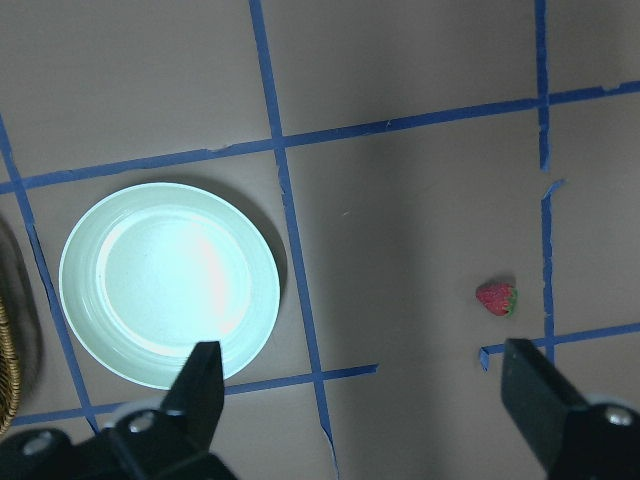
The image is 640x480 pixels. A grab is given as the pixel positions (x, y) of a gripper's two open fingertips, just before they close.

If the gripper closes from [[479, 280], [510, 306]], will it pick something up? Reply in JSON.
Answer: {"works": true}

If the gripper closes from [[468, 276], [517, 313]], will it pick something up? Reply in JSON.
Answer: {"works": true}

